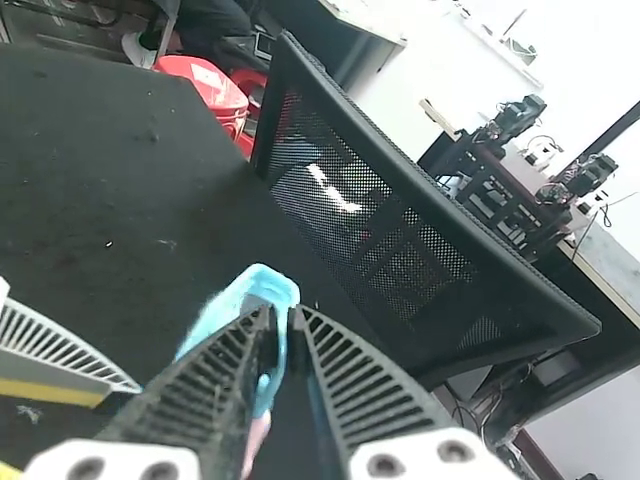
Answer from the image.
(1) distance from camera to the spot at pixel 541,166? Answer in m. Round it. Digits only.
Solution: 1.4
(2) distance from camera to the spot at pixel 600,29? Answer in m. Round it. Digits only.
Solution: 1.8
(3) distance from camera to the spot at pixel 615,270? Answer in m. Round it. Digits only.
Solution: 1.3
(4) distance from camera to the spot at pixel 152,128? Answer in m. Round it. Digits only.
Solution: 0.6
